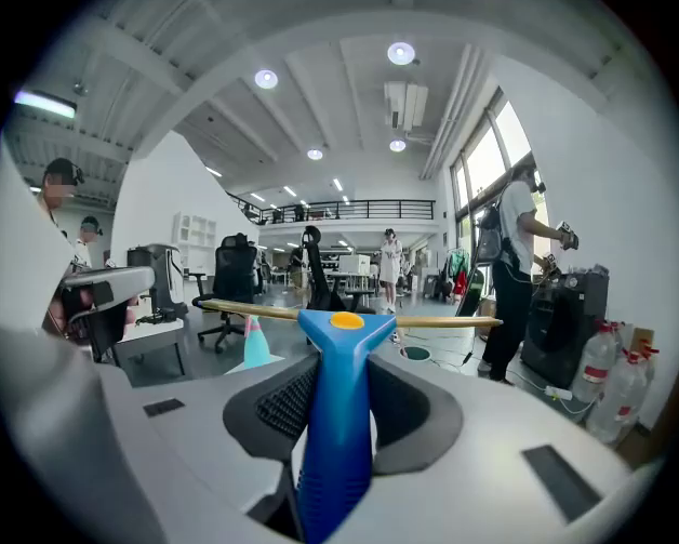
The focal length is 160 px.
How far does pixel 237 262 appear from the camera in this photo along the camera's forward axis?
1.814 meters

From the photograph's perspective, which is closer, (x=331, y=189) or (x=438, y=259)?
(x=438, y=259)

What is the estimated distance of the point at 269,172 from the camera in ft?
22.859

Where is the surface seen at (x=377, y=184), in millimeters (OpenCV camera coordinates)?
(1601, -3694, 6329)

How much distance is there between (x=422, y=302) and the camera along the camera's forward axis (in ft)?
14.218

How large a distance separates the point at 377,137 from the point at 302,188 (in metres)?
3.884

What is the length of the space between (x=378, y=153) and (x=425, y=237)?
13.889 feet

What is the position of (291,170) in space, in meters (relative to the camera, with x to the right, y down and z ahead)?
(-2.257, -4.748, 6.812)

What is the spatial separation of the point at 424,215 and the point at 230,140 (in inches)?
342.98

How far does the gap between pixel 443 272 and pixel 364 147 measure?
588.2 cm

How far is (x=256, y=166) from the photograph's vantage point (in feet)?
22.879

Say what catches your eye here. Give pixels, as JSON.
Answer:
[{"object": "handle", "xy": [337, 427]}, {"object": "blade", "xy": [253, 309]}]

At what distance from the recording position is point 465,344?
1661 millimetres

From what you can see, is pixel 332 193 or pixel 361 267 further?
pixel 332 193

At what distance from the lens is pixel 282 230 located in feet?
23.629

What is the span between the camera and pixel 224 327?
1574 mm

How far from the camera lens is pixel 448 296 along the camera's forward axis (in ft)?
14.396

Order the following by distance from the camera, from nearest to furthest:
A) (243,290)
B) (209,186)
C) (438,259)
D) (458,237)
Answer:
(243,290) < (209,186) < (458,237) < (438,259)
